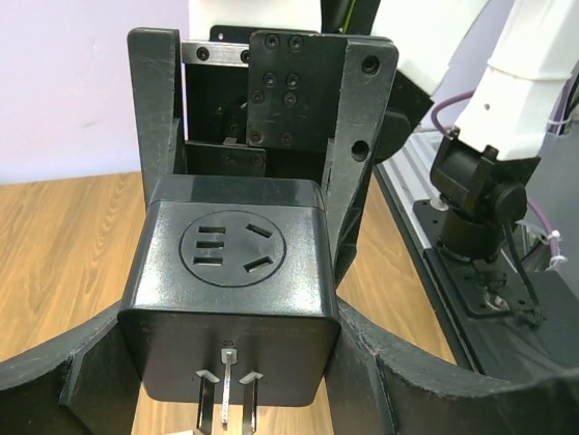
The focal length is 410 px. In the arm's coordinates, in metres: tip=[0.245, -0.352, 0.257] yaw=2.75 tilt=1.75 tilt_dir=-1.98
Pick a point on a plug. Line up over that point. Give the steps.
Plug: at (231, 261)
Spot straight below the gripper: (233, 299)
Offset right in the image ≈ 0.004 m
Offset up in the image ≈ -0.016 m (as if seen from straight overhead; perspective puts the point's pixel above the landing spot)
Image right, in the arm's axes = (cos(yaw), sin(yaw)) = (cos(2.75), sin(2.75)) = (-0.924, 0.382)
Image up, in the arm's axes = (-sin(yaw), cos(yaw)) = (-0.382, -0.924)
Move = offset right × image right + offset up × image up = 0.004 × (-0.924, 0.382) + (-0.016) × (-0.382, -0.924) = (0.002, 0.016) m
Goal = tip + move = (0.245, -0.352) + (0.002, 0.016) = (0.247, -0.336) m
Length of the move = √(0.002² + 0.016²) = 0.016 m
Lined up to begin with (within 0.02 m)? 0.016 < 0.02, so yes
